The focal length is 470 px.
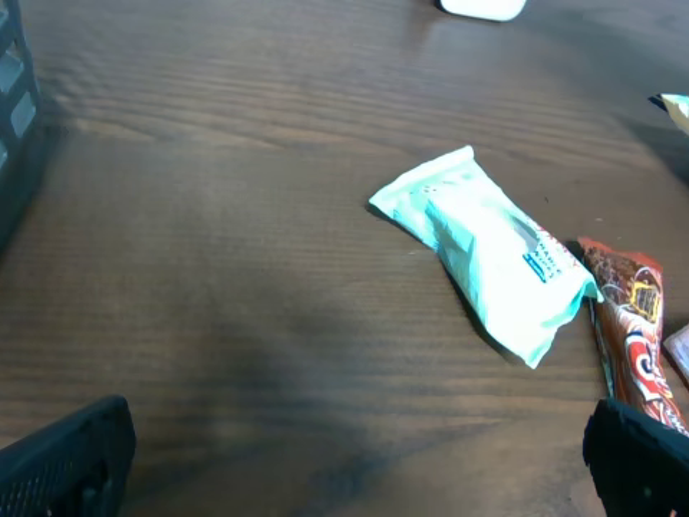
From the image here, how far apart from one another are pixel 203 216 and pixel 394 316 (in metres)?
0.115

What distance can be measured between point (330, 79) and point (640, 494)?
0.329 m

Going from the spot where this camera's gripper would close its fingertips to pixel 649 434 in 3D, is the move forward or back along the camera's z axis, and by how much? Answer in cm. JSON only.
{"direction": "back", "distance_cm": 2.2}

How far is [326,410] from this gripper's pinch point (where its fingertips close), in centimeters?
11.5

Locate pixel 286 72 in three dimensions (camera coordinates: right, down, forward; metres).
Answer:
(-0.042, -0.136, 0.343)

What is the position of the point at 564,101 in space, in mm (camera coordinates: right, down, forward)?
(189, -135, 393)

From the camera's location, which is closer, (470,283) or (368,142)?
(470,283)

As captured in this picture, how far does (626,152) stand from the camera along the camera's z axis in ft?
1.199

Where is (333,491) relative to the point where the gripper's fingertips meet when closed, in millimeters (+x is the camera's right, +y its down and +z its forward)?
(-6, 60, 91)

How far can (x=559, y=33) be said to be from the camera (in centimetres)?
46.8

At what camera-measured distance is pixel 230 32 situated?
360mm

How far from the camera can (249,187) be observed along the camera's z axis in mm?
271

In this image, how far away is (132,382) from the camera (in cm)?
19.7

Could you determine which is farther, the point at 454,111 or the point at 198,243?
the point at 454,111

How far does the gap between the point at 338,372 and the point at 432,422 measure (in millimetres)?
49

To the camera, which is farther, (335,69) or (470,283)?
(335,69)

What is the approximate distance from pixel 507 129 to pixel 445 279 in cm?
15.9

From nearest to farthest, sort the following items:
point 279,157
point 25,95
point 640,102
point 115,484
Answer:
point 115,484, point 25,95, point 279,157, point 640,102

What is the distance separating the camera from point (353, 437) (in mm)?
200

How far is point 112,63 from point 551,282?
1.003 ft

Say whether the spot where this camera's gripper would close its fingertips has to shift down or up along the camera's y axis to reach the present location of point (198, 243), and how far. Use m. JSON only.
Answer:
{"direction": "up", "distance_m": 0.042}

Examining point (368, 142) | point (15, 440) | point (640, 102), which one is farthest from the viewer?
point (640, 102)

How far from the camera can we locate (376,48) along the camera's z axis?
0.386 meters

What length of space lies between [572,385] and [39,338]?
25.0cm

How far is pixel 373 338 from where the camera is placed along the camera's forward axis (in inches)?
9.02

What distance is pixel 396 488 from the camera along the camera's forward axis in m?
0.191

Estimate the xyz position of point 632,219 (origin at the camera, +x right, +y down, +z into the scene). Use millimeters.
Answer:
(201, -28, 319)
